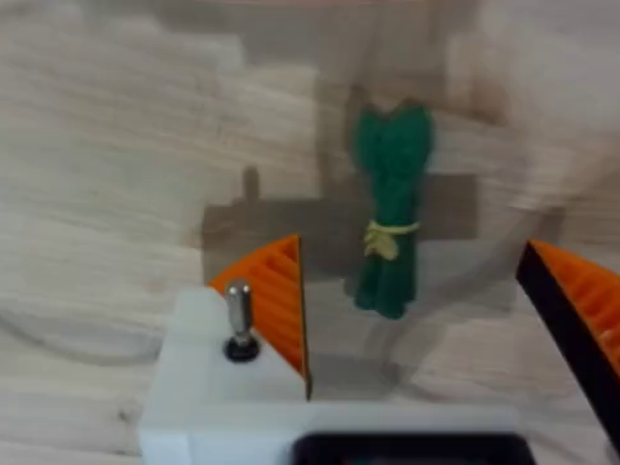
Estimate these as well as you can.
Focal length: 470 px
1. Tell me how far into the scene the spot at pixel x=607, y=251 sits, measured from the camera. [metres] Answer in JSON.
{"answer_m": 0.251}
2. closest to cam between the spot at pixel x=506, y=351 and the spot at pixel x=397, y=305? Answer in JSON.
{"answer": "spot at pixel x=397, y=305"}
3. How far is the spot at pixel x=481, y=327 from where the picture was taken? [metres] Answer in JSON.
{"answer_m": 0.260}
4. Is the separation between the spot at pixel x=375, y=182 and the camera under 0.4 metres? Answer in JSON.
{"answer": true}
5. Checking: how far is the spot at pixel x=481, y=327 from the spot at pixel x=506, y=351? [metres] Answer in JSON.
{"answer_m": 0.025}
